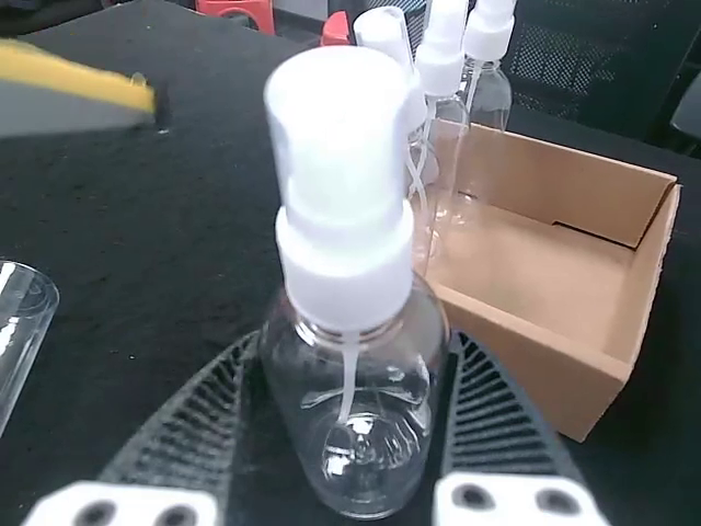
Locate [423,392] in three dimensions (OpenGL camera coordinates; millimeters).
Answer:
(18, -31, -113)

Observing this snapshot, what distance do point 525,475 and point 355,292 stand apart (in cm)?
4.2

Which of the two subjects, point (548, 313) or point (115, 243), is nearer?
point (548, 313)

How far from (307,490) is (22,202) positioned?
0.887 ft

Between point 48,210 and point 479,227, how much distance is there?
10.78 inches

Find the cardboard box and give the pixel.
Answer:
(570, 330)

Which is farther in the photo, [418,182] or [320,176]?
[418,182]

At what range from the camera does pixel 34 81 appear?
139 mm

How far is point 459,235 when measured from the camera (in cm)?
29.7

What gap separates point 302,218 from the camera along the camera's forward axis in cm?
8.2

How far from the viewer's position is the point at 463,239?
0.964 feet

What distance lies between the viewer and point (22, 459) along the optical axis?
0.208m

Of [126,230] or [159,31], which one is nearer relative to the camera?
[126,230]

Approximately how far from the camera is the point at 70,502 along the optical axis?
0.241 feet

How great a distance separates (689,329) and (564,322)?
2.46 inches

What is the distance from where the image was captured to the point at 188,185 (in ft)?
1.114

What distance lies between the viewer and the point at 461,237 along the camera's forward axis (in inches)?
11.63

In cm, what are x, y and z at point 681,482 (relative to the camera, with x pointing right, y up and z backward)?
(13.5, -8.9, -19.6)
